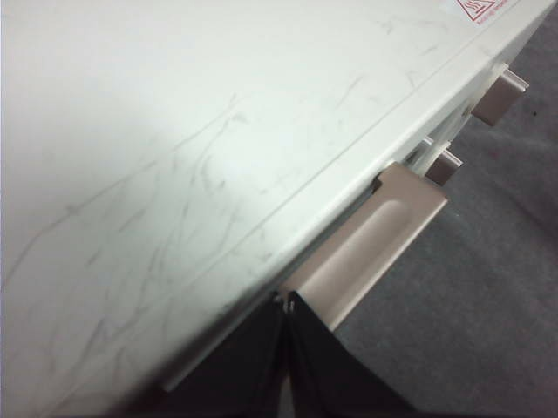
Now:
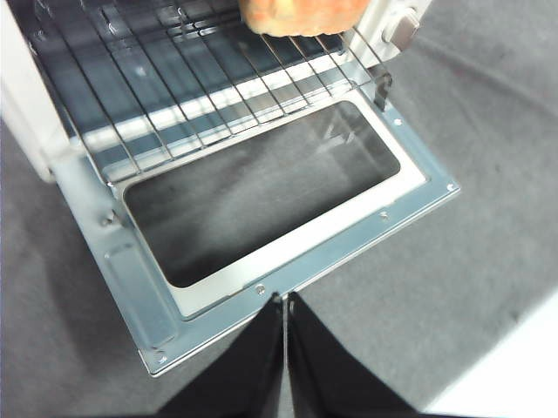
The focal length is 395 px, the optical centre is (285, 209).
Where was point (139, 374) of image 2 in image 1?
out of view
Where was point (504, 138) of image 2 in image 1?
out of view
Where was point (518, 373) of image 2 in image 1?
out of view
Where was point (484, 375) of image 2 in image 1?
out of view
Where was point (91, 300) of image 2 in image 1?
out of view
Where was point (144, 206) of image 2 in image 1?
out of view
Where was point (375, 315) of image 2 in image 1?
out of view
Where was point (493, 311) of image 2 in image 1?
out of view
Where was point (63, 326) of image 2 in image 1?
out of view
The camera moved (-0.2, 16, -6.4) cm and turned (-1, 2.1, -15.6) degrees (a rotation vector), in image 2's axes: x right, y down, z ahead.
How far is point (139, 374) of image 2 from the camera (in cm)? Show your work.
Match in image 1: out of view, so can't triangulate
Depth ≈ 27.2 cm
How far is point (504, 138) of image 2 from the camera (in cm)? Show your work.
Match in image 1: out of view, so can't triangulate
Depth ≈ 45.7 cm
